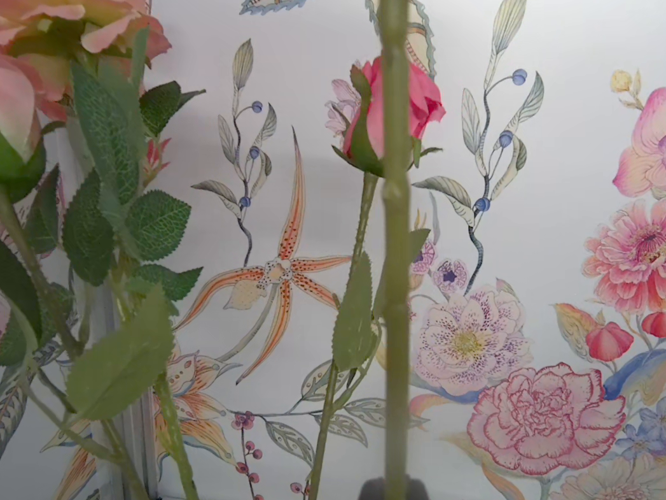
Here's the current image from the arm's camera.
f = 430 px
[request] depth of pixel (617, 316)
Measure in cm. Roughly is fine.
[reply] About 37cm
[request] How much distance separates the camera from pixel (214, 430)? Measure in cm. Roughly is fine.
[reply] About 50cm
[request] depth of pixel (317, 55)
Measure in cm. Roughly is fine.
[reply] About 38cm
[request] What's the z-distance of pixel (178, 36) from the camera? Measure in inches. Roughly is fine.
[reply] About 16in
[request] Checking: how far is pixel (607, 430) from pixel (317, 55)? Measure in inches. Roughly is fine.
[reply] About 18in
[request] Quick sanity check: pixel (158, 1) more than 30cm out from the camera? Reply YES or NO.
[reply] YES
